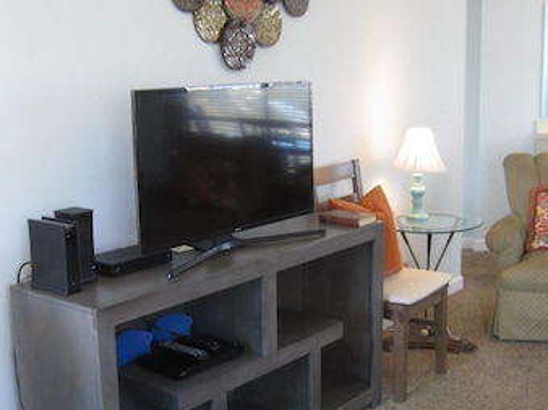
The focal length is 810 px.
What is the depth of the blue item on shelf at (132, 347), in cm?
276.6
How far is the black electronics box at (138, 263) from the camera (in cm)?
262.6
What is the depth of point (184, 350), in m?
2.744
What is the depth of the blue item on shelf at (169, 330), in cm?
289.6
